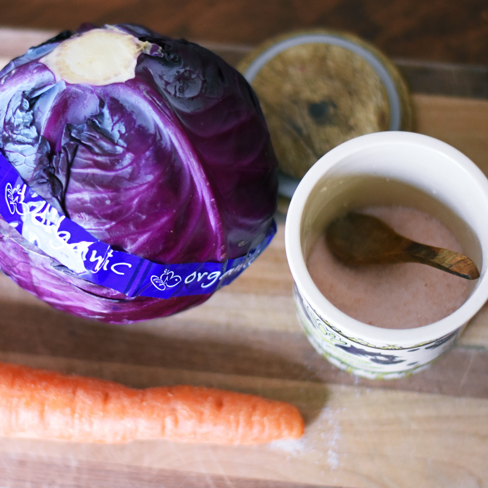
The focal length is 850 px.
Order the jar lid and the spot at (144,109) by distance to the camera: which is closest?
Answer: spot at (144,109)
Need depth of the red cabbage from the camera. Give it in cm. No need to be exact. Number only.
Answer: 39
How far is the jar lid @ (323,94) away from the spot at (143,401)? Give it in cm. No need to be exact. Number only.
Answer: 20
